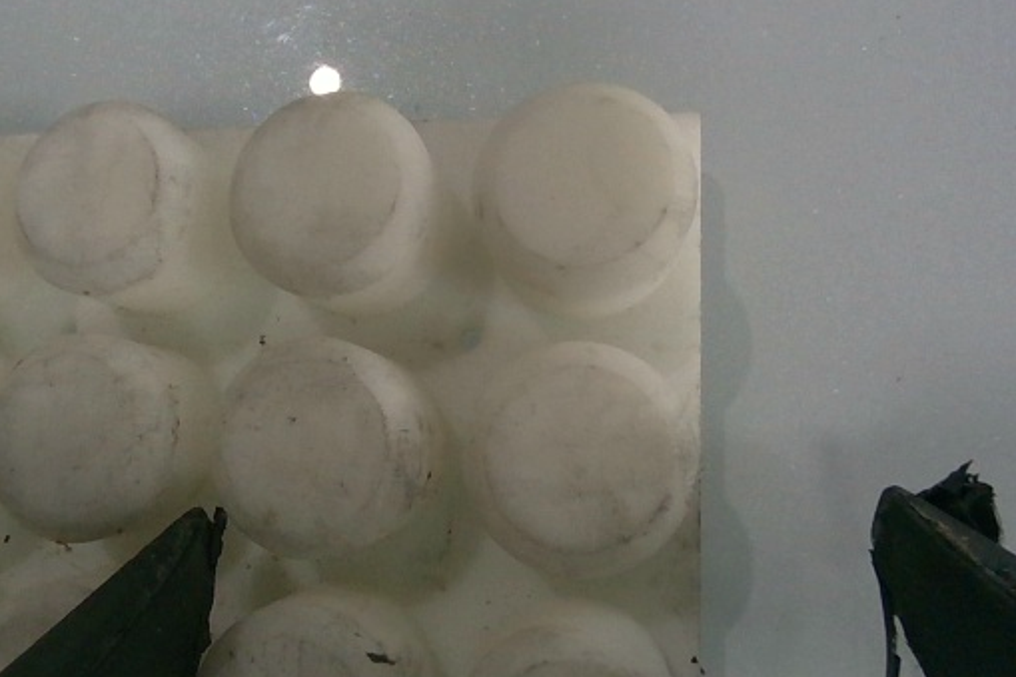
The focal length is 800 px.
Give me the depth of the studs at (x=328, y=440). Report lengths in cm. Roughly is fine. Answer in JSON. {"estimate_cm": 9}
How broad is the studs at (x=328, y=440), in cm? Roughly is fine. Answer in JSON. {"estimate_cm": 3}
